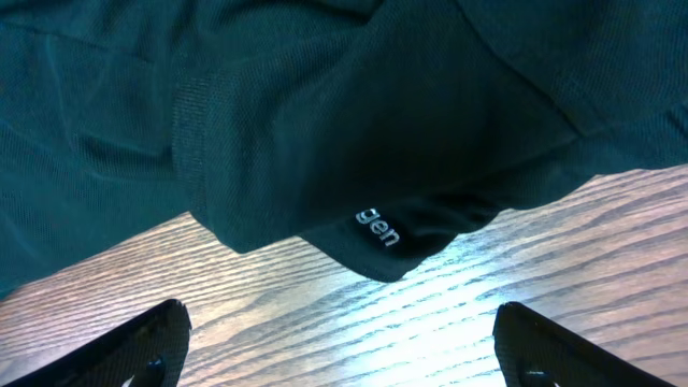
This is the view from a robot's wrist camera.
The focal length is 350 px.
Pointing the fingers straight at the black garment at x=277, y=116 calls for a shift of 0.9 inches to the left and 1.7 inches up.
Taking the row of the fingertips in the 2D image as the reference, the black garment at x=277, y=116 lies above it.
